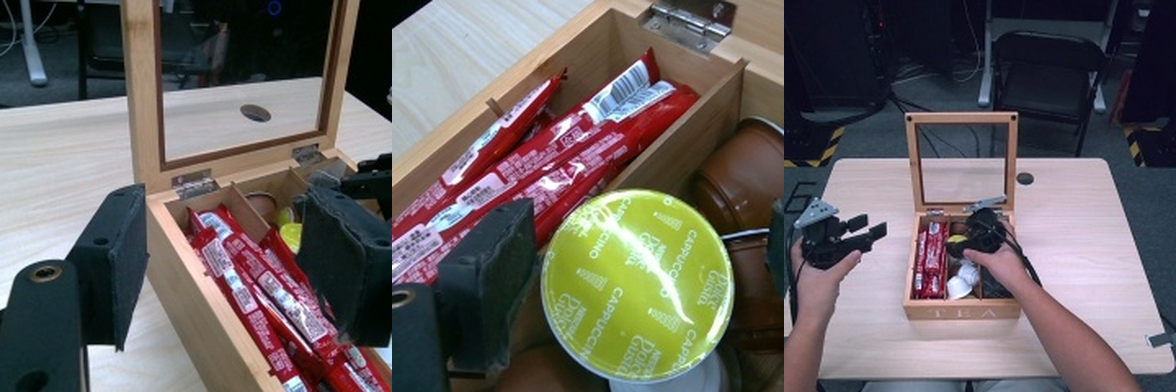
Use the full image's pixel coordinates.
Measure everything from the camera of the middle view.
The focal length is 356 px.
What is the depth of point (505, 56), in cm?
28.1
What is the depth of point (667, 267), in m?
0.098
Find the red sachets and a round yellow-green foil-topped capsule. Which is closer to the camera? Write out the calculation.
Red sachets: pixel (520, 178), depth ~ 12.3 cm
Round yellow-green foil-topped capsule: pixel (639, 283), depth ~ 9.6 cm
Comparison: 9.6 < 12.3
Closer to the camera: round yellow-green foil-topped capsule
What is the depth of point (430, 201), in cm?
13.0
